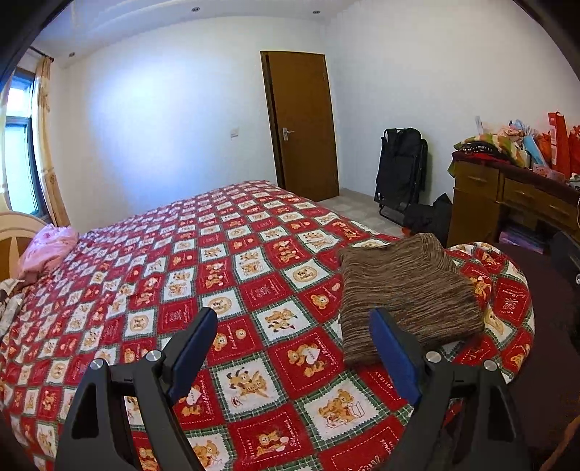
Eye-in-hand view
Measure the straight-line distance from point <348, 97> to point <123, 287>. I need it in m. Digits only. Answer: 2.827
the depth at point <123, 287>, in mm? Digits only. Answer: 489
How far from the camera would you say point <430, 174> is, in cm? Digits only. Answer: 168.1
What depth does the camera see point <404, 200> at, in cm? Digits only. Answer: 190.8
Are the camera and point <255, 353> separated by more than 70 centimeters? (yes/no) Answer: no
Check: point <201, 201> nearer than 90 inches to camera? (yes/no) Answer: yes
